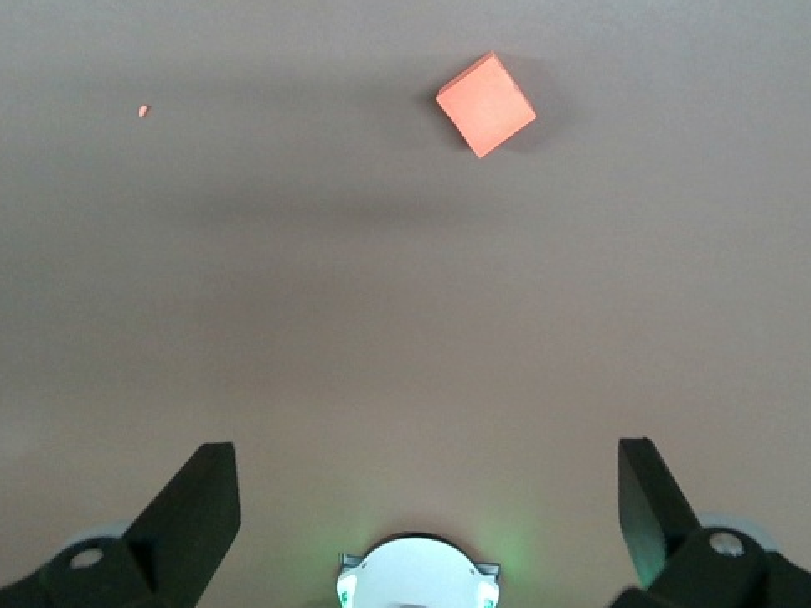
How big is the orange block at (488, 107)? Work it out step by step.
Real size ~ 6.5 cm
Endpoints: (463, 73), (509, 137)
Apparent size = sqrt((509 - 463)**2 + (137 - 73)**2) = 79 px
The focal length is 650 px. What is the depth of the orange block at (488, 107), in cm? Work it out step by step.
Distance = focal length * real size / apparent size = 650 * 6.5 / 79 = 53.5 cm
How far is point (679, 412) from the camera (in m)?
0.680
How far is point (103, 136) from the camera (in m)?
0.617
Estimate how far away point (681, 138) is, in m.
0.595
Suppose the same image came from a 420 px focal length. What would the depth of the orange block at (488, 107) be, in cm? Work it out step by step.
Distance = focal length * real size / apparent size = 420 * 6.5 / 79 = 34.6 cm
